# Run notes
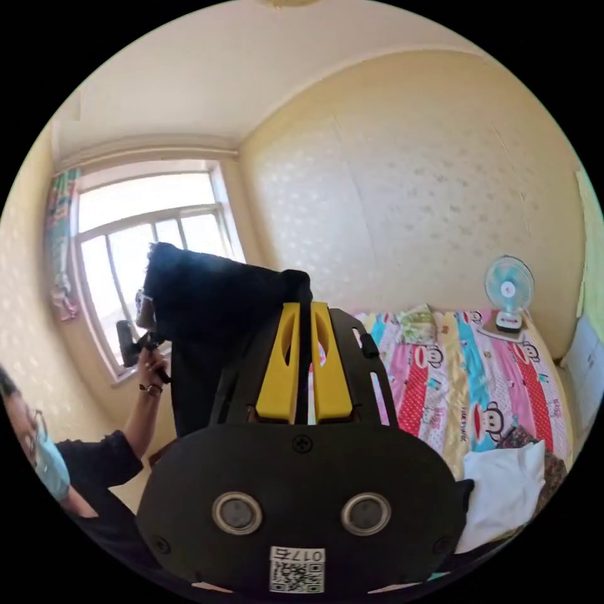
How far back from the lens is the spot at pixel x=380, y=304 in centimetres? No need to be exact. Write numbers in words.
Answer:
one hundred fifty-six centimetres
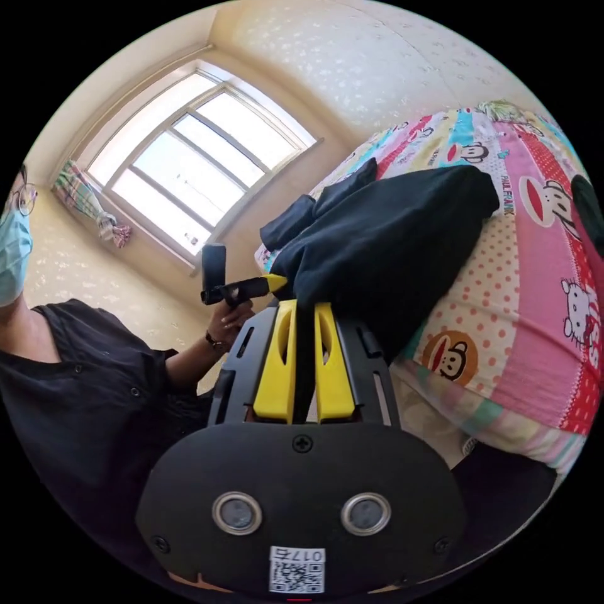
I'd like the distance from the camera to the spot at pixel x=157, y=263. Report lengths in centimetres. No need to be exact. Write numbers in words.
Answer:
one hundred twenty-two centimetres
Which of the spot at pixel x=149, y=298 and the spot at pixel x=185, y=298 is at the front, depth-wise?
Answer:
the spot at pixel x=149, y=298
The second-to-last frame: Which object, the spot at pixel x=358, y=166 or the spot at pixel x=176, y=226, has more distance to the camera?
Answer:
the spot at pixel x=176, y=226
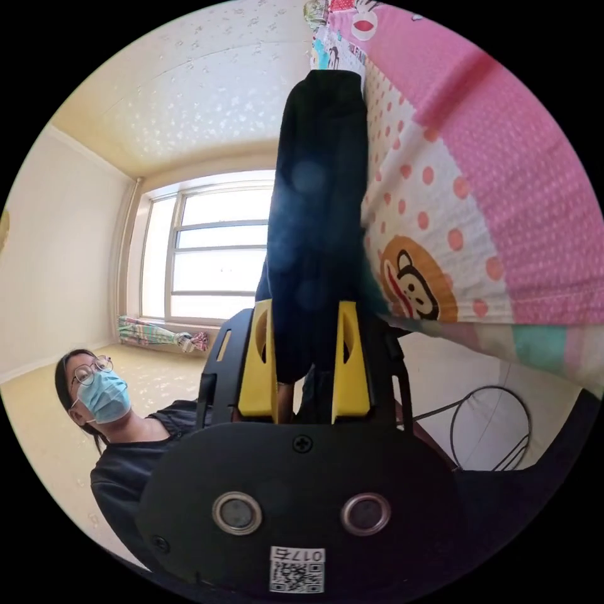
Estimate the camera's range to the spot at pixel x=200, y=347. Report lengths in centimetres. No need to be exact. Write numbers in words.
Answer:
one hundred sixty-three centimetres
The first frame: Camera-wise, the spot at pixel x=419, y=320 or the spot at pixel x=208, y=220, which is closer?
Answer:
the spot at pixel x=419, y=320
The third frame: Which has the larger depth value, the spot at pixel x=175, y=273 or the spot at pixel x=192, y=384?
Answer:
the spot at pixel x=175, y=273
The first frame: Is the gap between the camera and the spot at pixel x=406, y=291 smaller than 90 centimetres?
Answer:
no
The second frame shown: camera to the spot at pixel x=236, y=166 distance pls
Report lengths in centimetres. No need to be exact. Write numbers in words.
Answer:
one hundred thirty-five centimetres
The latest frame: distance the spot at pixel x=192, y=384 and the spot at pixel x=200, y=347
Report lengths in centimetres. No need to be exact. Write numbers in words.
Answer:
fifty-two centimetres
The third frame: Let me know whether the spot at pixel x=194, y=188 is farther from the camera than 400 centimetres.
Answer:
no
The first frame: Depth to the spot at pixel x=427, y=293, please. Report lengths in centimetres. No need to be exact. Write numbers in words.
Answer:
one hundred twenty-six centimetres
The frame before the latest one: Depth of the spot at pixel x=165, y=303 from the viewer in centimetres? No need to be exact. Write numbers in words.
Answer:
one hundred sixteen centimetres
